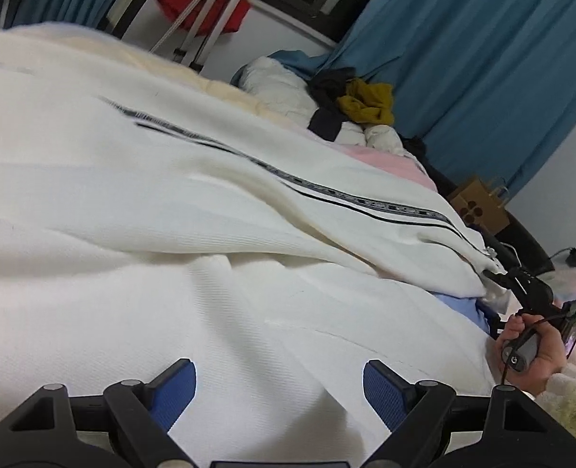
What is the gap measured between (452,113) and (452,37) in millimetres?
389

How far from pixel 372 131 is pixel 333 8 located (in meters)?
0.795

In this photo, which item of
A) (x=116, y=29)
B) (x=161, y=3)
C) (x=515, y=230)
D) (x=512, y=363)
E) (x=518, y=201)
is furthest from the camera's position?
(x=518, y=201)

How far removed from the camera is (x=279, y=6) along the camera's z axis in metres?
1.392

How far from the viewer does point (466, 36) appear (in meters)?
1.382

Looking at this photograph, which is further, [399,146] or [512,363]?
[399,146]

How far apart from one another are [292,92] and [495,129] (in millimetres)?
1208

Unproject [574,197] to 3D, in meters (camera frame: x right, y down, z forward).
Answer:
(1.623, -0.274, 1.560)

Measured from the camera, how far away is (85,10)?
1.235 metres

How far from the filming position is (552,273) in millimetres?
1062

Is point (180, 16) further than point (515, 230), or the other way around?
point (515, 230)

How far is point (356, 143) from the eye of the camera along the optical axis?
1.137 metres

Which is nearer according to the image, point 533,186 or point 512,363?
point 512,363

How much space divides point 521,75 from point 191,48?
1615 millimetres

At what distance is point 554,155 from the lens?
1.740 m

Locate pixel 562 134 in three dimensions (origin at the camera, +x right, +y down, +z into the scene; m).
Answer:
(1.661, -0.676, 1.660)

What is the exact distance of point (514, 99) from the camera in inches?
60.95

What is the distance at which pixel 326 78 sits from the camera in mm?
1245

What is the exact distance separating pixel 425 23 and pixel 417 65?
218mm

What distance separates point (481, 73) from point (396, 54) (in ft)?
1.624

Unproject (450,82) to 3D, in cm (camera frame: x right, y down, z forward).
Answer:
(77.2, -75.2, 149.9)

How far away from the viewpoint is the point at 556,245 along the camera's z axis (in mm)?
1594

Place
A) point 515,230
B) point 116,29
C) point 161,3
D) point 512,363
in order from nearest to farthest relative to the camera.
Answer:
point 512,363, point 116,29, point 161,3, point 515,230
